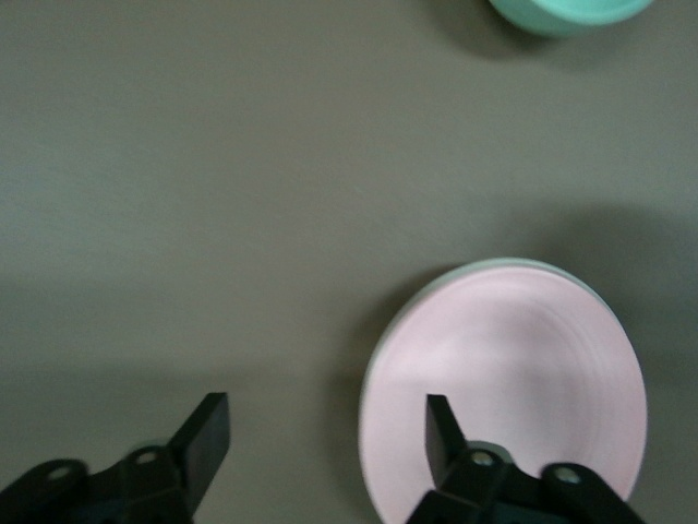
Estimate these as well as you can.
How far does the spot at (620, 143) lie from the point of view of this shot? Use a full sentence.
The photo places the spot at (620, 143) at a depth of 30.5 cm.
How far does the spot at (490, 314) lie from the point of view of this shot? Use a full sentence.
The photo places the spot at (490, 314) at a depth of 27.2 cm.
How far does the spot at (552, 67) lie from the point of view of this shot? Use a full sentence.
The photo places the spot at (552, 67) at a depth of 29.5 cm.
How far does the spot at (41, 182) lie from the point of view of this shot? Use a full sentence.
The photo places the spot at (41, 182) at a depth of 24.3 cm.
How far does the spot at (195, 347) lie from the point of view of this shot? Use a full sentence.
The photo places the spot at (195, 347) at a depth of 25.9 cm.
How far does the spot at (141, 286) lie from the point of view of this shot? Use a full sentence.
The photo places the spot at (141, 286) at a depth of 25.3 cm.
